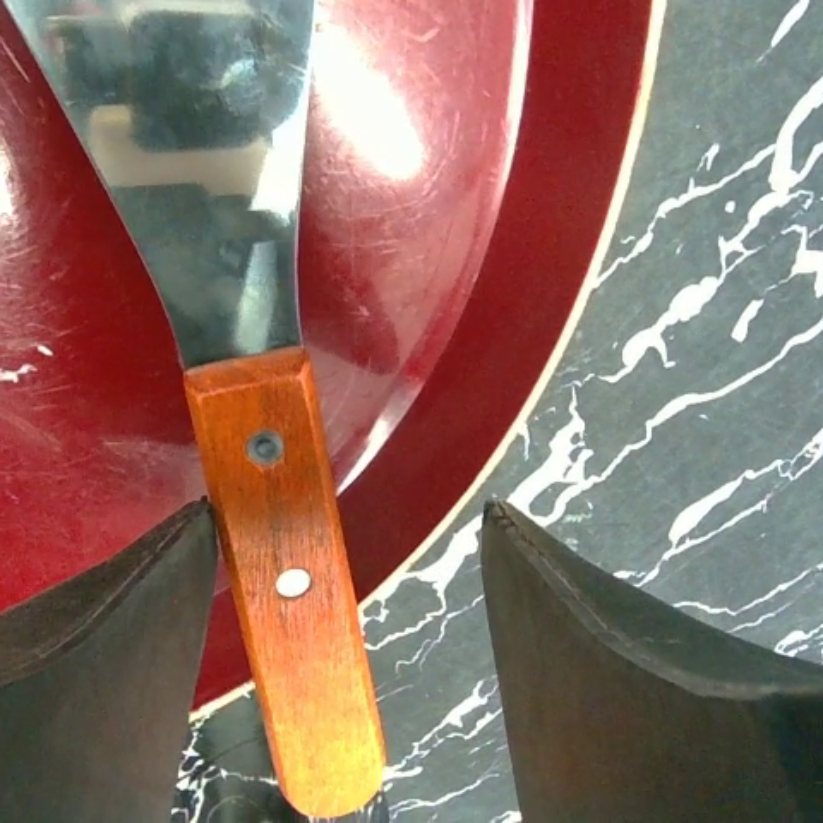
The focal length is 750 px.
> Is the horizontal gap from the blade at (177, 155) to the right edge bigger than half the image width?
yes
> If this photo were placed immediately to the left of another photo, would the blade at (177, 155) be closer to the join than to this photo's outer edge?
no
